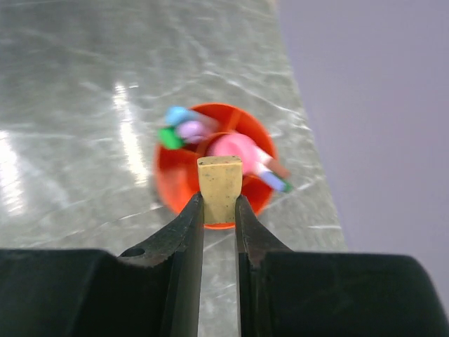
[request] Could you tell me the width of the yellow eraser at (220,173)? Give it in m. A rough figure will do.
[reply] Approximately 0.02 meters.
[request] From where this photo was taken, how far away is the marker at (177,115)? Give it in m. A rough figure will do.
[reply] Approximately 0.28 meters.
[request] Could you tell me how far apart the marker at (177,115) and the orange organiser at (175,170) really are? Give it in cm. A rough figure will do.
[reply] Approximately 11 centimeters.
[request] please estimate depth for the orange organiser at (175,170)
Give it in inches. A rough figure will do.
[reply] Approximately 15 inches.
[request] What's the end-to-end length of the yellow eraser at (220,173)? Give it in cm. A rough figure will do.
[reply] Approximately 4 centimeters.
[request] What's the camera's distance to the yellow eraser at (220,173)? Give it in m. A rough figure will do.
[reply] Approximately 0.14 meters.
